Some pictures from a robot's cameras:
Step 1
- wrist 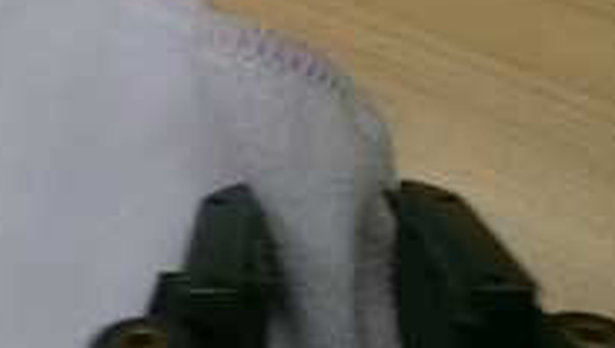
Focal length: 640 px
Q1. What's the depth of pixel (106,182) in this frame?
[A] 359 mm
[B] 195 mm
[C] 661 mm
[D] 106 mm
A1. [D] 106 mm

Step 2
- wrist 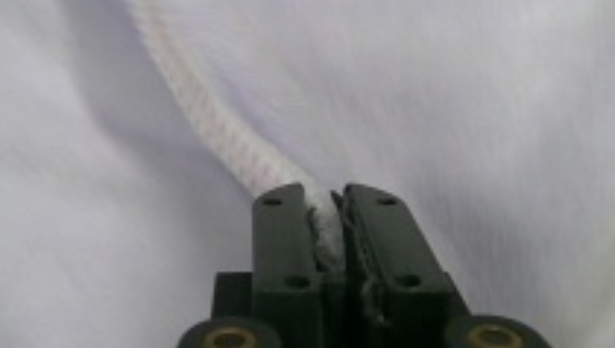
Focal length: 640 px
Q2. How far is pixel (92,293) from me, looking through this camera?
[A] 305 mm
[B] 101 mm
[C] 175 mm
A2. [C] 175 mm

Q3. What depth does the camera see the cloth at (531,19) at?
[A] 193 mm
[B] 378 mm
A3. [A] 193 mm

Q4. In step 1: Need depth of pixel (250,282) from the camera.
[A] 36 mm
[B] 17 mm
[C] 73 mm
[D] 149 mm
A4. [C] 73 mm

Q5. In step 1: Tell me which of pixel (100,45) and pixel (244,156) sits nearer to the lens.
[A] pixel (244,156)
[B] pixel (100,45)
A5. [A] pixel (244,156)

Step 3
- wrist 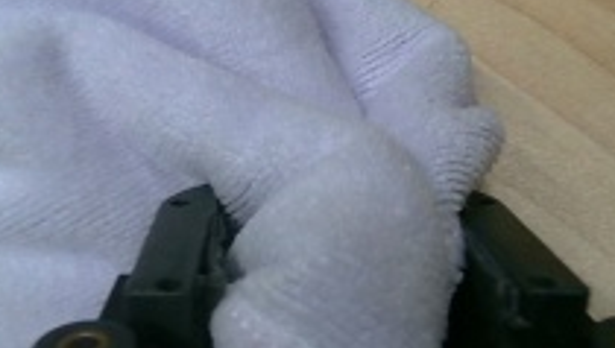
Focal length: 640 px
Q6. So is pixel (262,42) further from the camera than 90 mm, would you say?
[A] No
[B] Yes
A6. [B] Yes

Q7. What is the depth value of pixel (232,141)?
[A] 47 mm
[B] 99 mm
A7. [B] 99 mm

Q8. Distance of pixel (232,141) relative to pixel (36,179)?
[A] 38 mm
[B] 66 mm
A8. [A] 38 mm

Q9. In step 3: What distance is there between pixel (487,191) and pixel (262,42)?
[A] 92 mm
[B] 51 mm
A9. [B] 51 mm

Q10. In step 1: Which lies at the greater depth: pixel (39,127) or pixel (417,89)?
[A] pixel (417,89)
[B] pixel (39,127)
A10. [A] pixel (417,89)

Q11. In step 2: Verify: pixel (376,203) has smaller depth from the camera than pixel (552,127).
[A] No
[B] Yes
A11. [B] Yes

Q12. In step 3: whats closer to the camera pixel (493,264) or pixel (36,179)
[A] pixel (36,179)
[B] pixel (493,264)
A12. [B] pixel (493,264)

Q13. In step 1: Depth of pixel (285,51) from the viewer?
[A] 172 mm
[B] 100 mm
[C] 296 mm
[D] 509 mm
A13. [B] 100 mm

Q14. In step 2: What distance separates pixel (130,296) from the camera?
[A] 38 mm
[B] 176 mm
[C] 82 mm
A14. [B] 176 mm

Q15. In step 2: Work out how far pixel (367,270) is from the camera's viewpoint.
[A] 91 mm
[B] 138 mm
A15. [A] 91 mm

